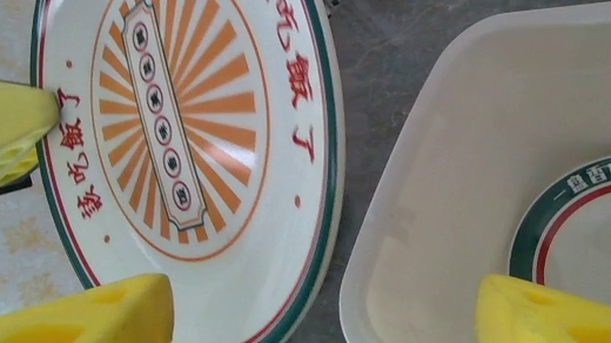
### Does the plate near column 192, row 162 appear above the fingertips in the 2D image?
Yes.

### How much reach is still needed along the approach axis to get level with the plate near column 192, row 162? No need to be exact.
0.08 m.

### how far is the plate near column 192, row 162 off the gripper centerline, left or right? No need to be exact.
Left: 0.05 m.

